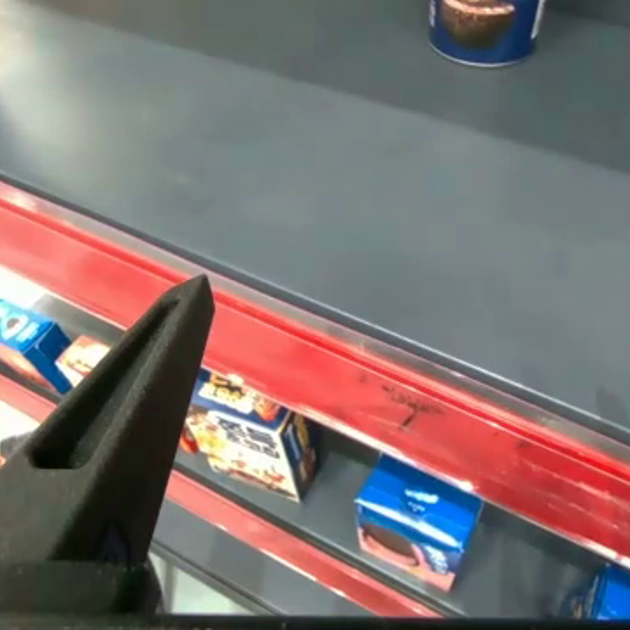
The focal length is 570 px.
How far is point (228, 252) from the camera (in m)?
0.259
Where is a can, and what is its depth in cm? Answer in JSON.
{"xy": [482, 28], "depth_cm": 34.4}
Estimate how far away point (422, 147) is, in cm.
30.5
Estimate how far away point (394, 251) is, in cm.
26.3
